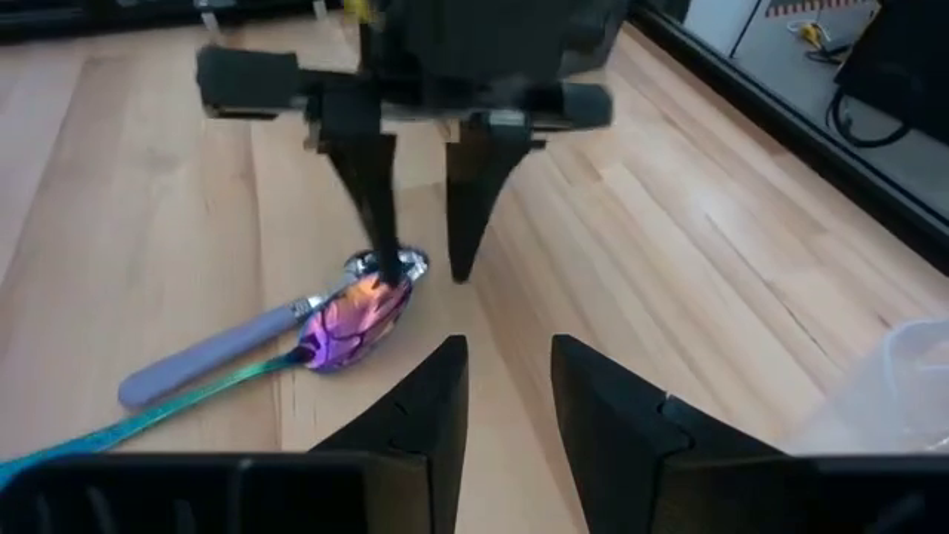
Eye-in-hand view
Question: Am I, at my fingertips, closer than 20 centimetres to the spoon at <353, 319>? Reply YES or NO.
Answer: YES

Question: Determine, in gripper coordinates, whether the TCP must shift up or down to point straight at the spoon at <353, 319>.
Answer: down

